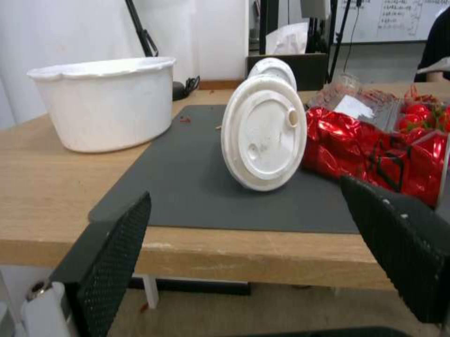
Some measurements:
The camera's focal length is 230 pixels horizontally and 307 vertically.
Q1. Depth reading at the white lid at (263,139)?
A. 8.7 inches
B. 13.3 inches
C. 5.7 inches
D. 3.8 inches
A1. A. 8.7 inches

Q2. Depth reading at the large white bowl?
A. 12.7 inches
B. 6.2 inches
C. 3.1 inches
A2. A. 12.7 inches

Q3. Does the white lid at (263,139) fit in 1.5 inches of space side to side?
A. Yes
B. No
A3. B. No

